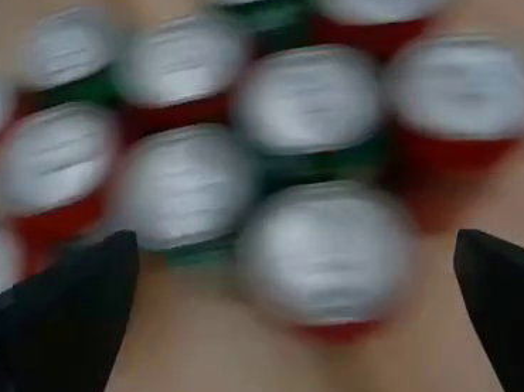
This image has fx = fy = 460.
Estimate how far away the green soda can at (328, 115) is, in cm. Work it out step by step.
Real size ≈ 6.3 cm
Opposite edges: (235, 124), (380, 110)
Apparent size = √((380 - 235)² + (124 - 110)²) = 146 px
Distance = focal length × real size / apparent size = 460 × 6.3 / 146 = 19.8 cm
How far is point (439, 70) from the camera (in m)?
0.20
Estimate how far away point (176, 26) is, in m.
0.23
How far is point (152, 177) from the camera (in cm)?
19.9
